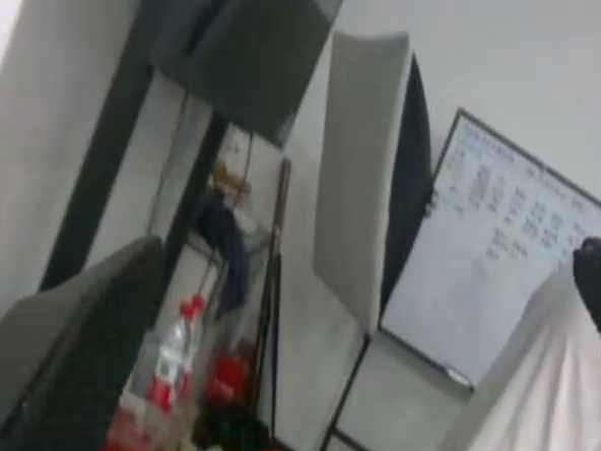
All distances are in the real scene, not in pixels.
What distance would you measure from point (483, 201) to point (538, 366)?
134.2 centimetres

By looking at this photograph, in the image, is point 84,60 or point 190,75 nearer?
point 190,75

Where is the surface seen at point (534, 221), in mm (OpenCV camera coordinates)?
(1055, -11, 2161)

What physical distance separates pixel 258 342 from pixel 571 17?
1936mm

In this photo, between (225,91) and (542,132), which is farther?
(542,132)

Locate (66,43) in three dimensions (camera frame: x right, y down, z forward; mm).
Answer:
(-331, -194, 727)

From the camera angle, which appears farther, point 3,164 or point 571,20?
point 571,20

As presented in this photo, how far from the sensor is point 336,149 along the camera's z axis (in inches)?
65.72

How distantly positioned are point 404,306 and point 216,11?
1.826m

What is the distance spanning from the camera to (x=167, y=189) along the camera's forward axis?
114.2cm

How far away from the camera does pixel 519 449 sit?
2.982 ft

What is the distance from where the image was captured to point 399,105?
1328 mm

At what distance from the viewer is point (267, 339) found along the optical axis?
2.528m

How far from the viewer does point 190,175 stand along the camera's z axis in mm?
1248

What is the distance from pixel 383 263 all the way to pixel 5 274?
987mm

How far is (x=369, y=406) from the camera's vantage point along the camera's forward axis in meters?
2.603

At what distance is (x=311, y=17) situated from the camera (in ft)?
3.819

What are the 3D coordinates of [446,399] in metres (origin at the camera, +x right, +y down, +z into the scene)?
(0.783, 0.699, 2.571)

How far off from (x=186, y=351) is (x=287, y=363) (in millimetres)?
1613

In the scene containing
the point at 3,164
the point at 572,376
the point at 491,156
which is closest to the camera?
the point at 3,164

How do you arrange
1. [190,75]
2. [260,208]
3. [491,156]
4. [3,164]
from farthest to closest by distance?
[260,208] > [491,156] > [3,164] > [190,75]

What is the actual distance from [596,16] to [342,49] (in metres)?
1.465

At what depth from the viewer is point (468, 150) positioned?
86.19 inches
